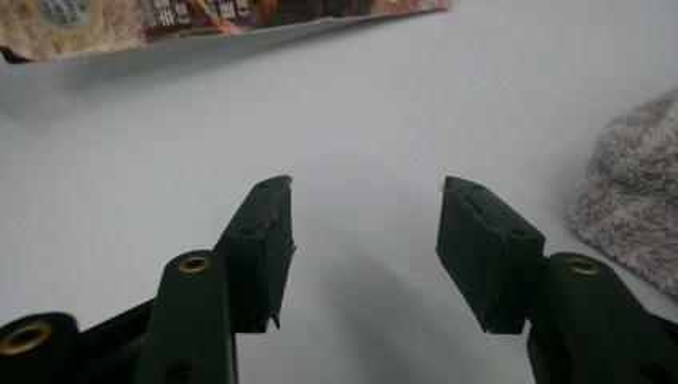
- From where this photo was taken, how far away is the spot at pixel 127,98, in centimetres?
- 21 cm.
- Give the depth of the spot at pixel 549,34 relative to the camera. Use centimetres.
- 21 cm.
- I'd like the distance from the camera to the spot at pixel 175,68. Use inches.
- 9 in.
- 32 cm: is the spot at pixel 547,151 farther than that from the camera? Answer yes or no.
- No.
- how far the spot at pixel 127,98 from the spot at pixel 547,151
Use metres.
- 0.23 m.
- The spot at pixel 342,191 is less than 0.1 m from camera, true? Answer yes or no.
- No.
